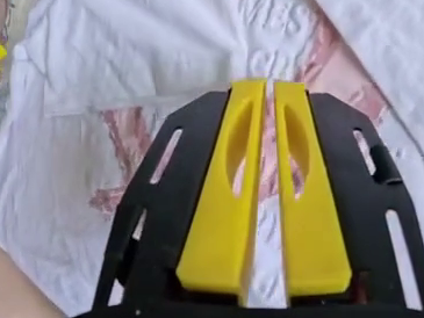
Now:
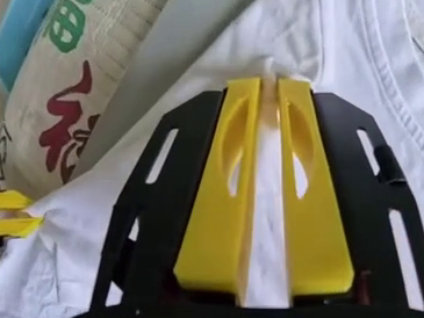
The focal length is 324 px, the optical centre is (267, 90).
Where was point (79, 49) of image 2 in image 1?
out of view
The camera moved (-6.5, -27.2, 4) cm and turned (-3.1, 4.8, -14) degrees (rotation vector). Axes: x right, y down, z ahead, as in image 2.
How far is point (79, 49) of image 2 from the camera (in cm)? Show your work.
Same point in image 1: out of view, so can't triangulate
Depth by eye ≈ 25.9 cm
